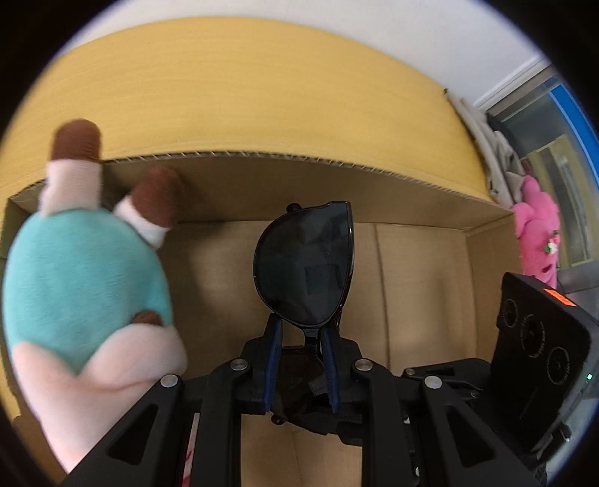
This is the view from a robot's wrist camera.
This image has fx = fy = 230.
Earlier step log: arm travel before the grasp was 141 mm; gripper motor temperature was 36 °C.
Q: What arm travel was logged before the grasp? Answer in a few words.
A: 141 mm
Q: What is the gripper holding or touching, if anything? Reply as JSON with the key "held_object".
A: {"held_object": "sunglasses"}
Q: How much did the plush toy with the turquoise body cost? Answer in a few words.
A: Can't tell from the photo
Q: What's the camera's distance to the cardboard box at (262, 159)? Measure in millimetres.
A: In camera coordinates, the cardboard box at (262, 159) has a depth of 96 millimetres.
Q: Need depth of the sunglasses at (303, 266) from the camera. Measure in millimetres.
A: In this image, the depth of the sunglasses at (303, 266) is roughly 115 millimetres.
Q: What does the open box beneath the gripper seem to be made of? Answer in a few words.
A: Corrugated cardboard
